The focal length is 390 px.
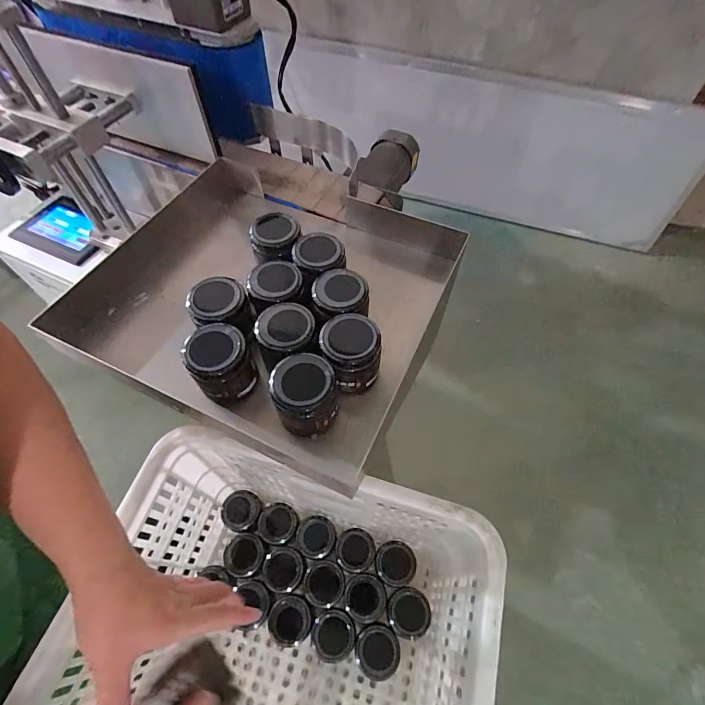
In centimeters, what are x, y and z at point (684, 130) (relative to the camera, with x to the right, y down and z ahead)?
(98.4, -65.6, 114.5)

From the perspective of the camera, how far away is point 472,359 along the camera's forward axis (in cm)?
136.4

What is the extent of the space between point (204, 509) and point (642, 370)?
1.29 metres

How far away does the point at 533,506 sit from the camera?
978 mm

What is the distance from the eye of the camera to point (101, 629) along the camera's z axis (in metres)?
0.29

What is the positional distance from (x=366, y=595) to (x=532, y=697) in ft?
1.61

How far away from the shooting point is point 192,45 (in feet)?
1.93

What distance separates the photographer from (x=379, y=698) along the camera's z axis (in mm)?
578

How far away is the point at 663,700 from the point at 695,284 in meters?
1.23

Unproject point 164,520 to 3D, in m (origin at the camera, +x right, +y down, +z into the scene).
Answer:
(-0.242, 0.216, 0.497)

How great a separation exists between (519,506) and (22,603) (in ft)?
3.21

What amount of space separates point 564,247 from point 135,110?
4.804ft

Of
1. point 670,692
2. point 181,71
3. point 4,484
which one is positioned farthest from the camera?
point 670,692

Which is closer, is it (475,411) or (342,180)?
(342,180)

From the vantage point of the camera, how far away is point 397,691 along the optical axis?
580 millimetres

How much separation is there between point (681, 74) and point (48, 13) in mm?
1438

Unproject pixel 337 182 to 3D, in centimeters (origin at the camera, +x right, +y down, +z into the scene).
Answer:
(-2.5, -28.1, 64.2)

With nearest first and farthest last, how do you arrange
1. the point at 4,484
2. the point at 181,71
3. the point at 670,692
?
the point at 4,484
the point at 181,71
the point at 670,692

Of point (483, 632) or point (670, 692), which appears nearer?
point (483, 632)

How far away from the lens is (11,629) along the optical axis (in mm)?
454

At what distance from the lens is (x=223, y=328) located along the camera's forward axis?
0.41 m

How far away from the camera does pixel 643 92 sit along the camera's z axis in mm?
1116
